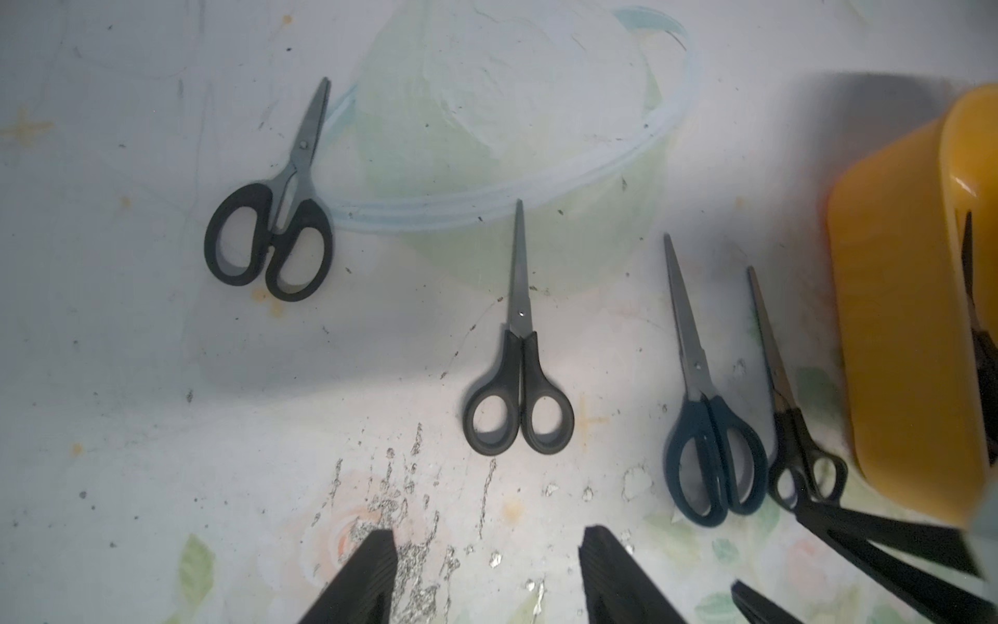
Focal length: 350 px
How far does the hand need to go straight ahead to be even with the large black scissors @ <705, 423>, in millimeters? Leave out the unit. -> 110
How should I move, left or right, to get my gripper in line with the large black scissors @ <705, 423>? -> right
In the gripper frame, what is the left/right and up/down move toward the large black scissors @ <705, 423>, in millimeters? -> 137 to the right and 60 down
